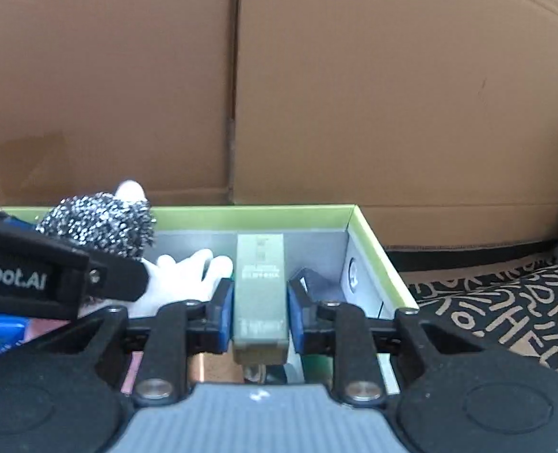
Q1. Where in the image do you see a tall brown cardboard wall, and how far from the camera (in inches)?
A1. (239,58), 9 inches

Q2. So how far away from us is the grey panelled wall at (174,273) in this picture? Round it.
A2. Not in view.

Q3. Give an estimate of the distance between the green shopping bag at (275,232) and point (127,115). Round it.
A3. Green shopping bag not visible.

